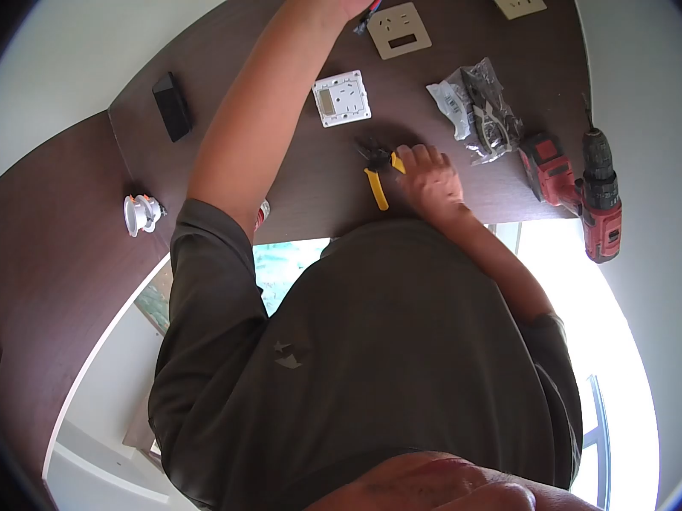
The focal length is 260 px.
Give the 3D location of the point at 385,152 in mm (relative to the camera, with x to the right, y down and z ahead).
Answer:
(76, -180, 428)

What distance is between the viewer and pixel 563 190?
28.8cm

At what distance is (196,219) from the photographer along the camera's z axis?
213mm

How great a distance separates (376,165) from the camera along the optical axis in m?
0.449

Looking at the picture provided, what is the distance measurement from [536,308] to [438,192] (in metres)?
0.222

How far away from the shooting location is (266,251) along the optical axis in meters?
1.796

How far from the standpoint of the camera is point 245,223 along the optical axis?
0.793 ft

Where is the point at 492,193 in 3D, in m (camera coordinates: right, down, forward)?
(0.285, -0.116, 0.425)

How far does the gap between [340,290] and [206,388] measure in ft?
0.557

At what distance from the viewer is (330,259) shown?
35.3cm

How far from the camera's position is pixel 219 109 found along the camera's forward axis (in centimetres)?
19.1

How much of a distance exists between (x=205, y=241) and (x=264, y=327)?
0.091 metres

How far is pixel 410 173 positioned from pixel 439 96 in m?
0.142

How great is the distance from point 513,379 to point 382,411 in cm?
12.4

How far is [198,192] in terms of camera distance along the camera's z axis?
0.208 m

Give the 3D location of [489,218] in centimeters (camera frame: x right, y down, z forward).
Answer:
(29.3, -7.2, 45.6)

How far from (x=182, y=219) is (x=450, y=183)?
35.3cm

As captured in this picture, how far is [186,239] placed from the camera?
0.207 meters
